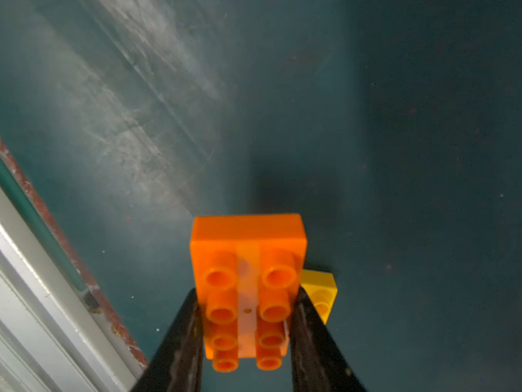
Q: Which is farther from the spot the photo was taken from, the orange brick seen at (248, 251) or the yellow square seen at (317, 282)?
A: the yellow square
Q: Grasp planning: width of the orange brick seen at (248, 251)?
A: 3.0cm
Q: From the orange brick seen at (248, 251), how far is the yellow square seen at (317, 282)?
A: 7.2cm
